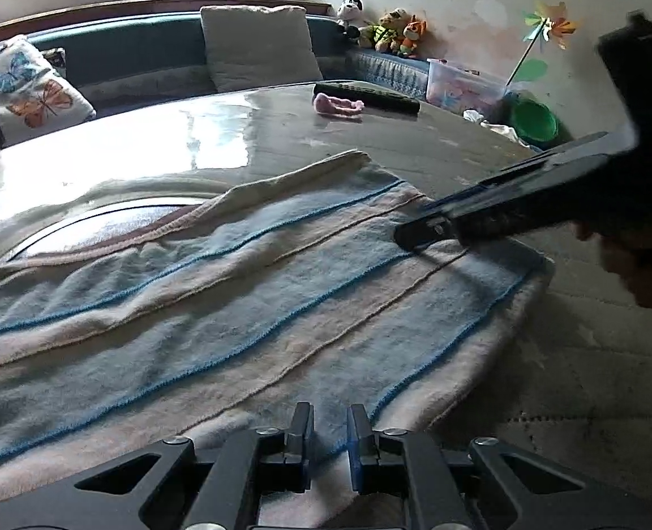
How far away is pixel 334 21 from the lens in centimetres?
217.0

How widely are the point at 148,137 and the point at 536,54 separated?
1.954m

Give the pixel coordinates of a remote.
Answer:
[367,98]

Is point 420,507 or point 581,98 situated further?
point 581,98

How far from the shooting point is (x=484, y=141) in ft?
1.877

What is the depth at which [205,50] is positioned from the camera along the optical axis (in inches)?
69.05

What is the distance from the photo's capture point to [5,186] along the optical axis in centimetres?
30.3

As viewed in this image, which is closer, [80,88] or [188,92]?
[80,88]

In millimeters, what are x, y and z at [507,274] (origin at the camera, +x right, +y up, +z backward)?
(120, -4, -261)

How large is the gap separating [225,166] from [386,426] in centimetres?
27.8

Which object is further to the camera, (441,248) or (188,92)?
(188,92)

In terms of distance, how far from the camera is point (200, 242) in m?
0.258

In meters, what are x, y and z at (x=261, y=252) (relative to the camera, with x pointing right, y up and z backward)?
(-0.038, 0.007, -0.247)

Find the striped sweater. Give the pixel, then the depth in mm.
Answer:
(191, 310), 205 mm

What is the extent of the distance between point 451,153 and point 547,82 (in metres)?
1.684

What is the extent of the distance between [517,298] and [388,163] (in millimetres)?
229

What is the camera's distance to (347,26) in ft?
7.233

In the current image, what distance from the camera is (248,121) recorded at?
0.473 metres

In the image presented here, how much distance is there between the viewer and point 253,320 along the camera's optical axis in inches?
8.29
